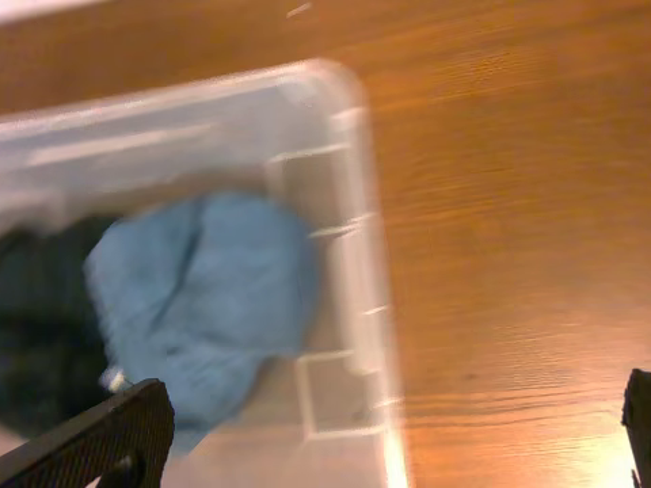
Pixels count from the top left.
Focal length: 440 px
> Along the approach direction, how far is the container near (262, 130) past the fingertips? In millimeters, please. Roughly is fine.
313 millimetres.
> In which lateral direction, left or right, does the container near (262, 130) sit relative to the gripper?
Left.
